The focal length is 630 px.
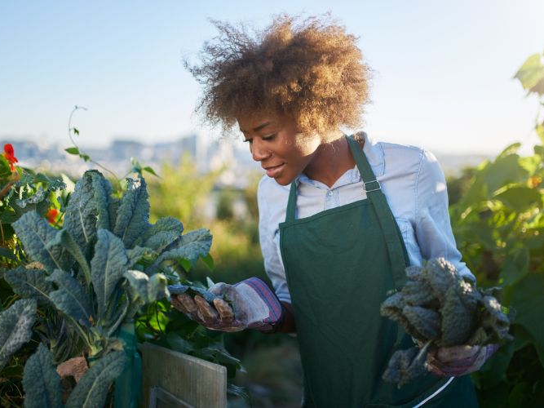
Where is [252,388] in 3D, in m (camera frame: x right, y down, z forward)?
(-0.13, 1.18, 4.03)

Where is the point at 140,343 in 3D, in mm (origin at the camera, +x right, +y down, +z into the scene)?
(-280, 297, 1336)

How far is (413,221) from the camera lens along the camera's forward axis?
1.46 m

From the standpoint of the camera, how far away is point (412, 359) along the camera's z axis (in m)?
1.02

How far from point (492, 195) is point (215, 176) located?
18.8ft

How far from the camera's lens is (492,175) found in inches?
89.0

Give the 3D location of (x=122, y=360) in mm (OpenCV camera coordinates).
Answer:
(-224, 234, 937)

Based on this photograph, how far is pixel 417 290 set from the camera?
0.98m

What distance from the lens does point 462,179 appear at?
655 cm

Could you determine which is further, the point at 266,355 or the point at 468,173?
the point at 468,173

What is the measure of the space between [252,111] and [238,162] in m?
8.65

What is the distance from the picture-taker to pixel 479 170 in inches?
94.9

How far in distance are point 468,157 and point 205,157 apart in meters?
3.69

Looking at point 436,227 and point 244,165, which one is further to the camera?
point 244,165

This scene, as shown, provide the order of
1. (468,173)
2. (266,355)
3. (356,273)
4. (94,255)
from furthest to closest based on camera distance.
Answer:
(468,173)
(266,355)
(356,273)
(94,255)

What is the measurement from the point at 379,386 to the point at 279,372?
112 inches

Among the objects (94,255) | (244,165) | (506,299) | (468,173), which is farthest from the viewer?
(244,165)

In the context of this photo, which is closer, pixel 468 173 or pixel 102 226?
pixel 102 226

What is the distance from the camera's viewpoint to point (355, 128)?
1.57m

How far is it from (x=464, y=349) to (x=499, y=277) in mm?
1239

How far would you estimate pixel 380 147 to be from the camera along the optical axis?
1560 mm

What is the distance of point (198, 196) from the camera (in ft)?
24.4

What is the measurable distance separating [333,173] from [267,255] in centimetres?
29
